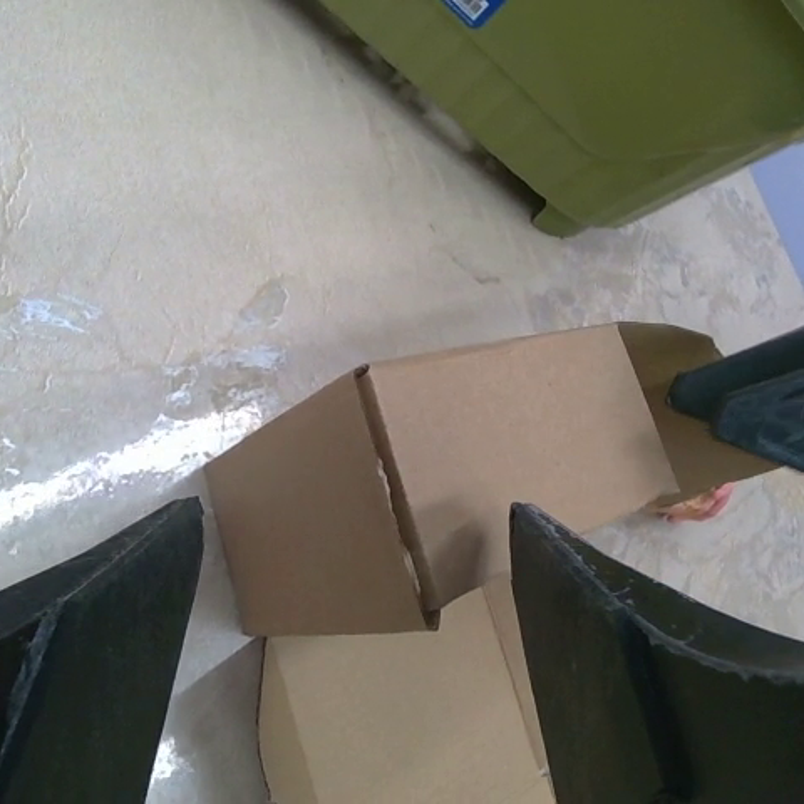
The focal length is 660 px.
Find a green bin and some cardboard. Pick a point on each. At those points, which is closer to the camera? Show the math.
Green bin: pixel (618, 104), depth ≈ 28.3 cm
Cardboard: pixel (362, 506), depth ≈ 15.5 cm
Depths: 15.5 < 28.3
Closer: cardboard
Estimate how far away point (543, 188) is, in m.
0.341
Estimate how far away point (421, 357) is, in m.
0.164
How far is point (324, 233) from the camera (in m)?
0.284
